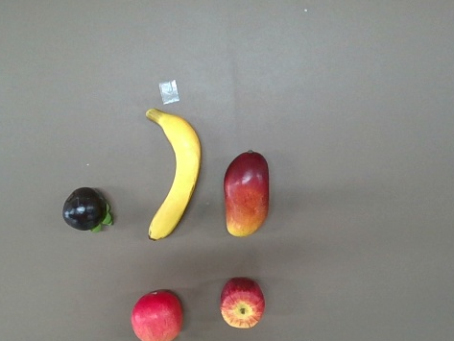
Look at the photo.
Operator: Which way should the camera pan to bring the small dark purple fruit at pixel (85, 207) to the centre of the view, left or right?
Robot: left
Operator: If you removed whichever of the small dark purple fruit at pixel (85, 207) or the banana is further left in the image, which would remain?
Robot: the banana
